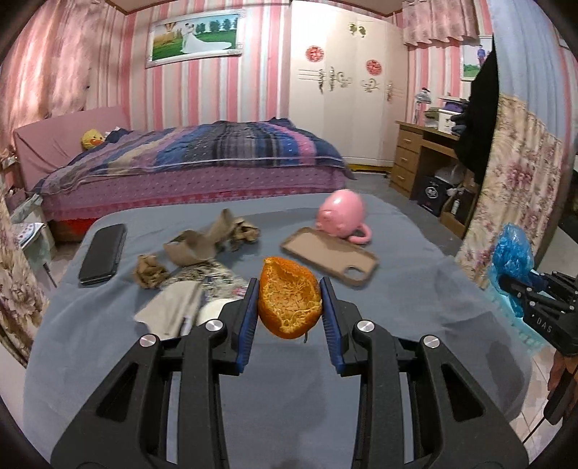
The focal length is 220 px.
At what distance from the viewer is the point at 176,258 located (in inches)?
10.92

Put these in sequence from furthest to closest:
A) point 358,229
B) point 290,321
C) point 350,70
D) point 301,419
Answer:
point 350,70 → point 358,229 → point 301,419 → point 290,321

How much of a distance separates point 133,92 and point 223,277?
10.928 ft

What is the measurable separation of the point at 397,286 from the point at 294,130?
145.7cm

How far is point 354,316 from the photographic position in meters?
0.083

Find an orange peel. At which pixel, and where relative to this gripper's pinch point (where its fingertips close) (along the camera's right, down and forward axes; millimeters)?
(289, 301), offset (1, -2, -31)

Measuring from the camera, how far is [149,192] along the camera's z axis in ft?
3.295

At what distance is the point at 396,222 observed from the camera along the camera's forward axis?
0.440 metres

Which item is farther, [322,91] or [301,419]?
[322,91]

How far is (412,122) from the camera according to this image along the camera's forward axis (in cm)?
219.8

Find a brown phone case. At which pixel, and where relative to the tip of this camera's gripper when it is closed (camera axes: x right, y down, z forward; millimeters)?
(328, 256), offset (63, 7, 211)

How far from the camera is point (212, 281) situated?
0.273 meters

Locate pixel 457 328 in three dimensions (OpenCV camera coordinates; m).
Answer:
(0.225, 0.131, 0.211)

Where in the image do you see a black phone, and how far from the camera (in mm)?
(103, 258), 278 mm

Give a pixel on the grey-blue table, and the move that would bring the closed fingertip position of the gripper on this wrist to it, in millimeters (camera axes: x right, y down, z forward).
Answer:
(415, 252), offset (228, 6, 221)

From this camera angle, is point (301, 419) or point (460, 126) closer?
point (301, 419)

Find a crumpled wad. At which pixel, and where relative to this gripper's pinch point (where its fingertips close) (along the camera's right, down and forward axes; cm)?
(147, 275), offset (-18.9, 2.7, 12.3)

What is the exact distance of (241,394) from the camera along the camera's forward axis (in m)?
0.161

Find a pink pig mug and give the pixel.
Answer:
(343, 216)

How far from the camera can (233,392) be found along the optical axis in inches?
6.37

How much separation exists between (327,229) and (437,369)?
0.335m

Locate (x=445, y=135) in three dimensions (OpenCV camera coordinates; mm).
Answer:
(1278, -770, 1360)

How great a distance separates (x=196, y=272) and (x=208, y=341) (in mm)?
232
